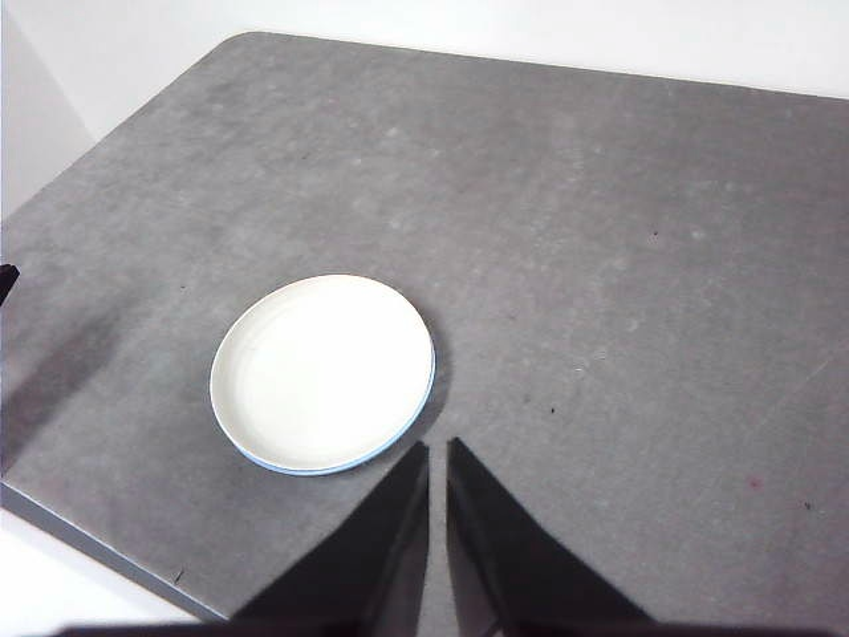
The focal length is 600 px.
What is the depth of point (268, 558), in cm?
47.2
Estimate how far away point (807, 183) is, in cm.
63.0
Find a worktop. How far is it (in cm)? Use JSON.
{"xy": [636, 264], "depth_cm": 59.7}
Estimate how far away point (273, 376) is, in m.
0.562
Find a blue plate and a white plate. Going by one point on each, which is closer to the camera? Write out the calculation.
Blue plate: at (299, 470), depth ≈ 48.9 cm
White plate: at (321, 374), depth ≈ 55.5 cm
Compare the depths: 48.9 < 55.5
Closer: blue plate
